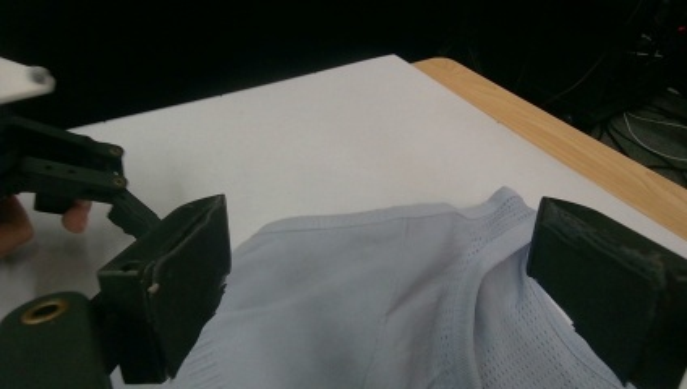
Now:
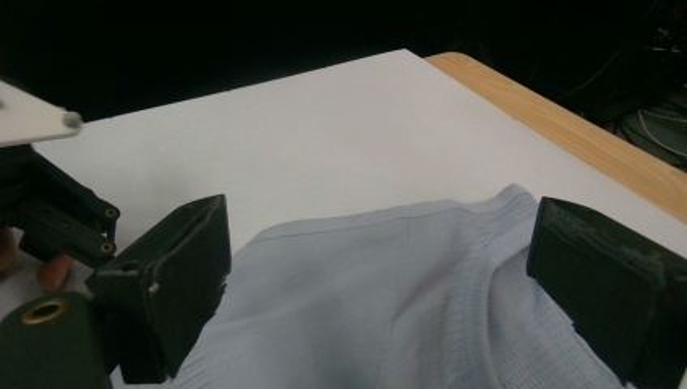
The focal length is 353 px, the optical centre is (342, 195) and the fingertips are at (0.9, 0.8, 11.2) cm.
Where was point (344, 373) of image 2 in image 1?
[339, 361]
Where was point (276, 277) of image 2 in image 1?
[278, 271]
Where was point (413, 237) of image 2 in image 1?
[411, 237]
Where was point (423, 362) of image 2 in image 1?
[413, 355]
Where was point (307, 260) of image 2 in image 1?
[306, 255]
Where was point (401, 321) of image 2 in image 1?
[394, 316]
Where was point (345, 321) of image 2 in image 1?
[343, 314]
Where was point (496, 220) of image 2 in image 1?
[487, 225]
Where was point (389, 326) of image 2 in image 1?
[383, 320]
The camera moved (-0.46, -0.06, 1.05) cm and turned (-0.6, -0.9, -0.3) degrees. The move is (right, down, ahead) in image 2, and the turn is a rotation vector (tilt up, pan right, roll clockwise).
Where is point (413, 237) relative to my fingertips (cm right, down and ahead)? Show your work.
Same point in image 1: (411, 237)
Lens distortion: small
Without the rotation = (411, 237) rotated by (0.6, 0.9, 0.3) degrees = (416, 234)
Disparity in x = 416 - 413 = 3 px, too small to triangulate
Depth ≈ 19.5 cm
Right of the camera = (x - centre x) * depth / focal length = (413 - 342) * 19.5 / 353 = 3.9 cm
Down from the camera = (y - centre y) * depth / focal length = (237 - 195) * 19.5 / 353 = 2.3 cm
Offset = (right, down, depth) - fingertips = (3.9, 2.3, 19.5) - (0.9, 0.8, 11.2) = (3.0, 1.5, 8.3) cm
Is that point where the fingertips would close? no
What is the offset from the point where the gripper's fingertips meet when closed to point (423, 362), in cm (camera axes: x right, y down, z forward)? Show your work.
Same point in image 1: (413, 355)
Lens distortion: small, but there's too little parallax to triangulate reliably
Depth ≈ 16.1 cm
Right of the camera = (x - centre x) * depth / focal length = (423 - 342) * 16.1 / 353 = 3.7 cm
Down from the camera = (y - centre y) * depth / focal length = (362 - 195) * 16.1 / 353 = 7.6 cm
Offset = (right, down, depth) - fingertips = (3.7, 7.6, 16.1) - (0.9, 0.8, 11.2) = (2.8, 6.8, 4.9) cm
Is that point where the fingertips would close? no
